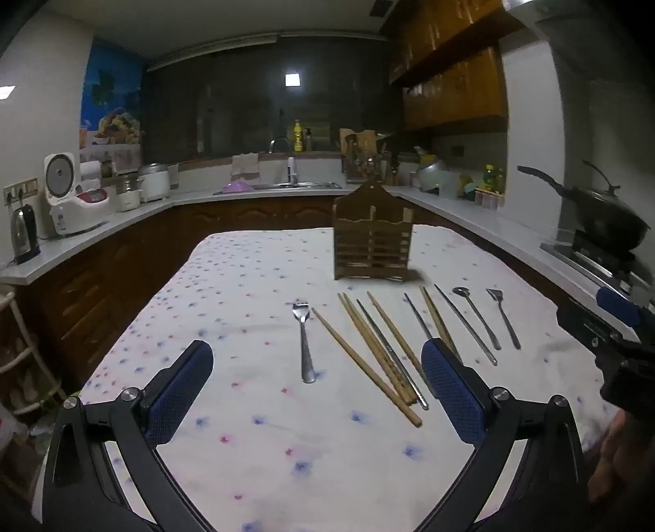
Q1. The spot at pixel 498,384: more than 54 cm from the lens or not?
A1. No.

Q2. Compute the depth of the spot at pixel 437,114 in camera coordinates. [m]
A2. 1.243 m.

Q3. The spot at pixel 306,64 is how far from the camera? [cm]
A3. 167.3 cm.

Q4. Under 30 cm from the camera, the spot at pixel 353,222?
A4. No.

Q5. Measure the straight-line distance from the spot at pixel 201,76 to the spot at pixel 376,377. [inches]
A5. 102.4 in.

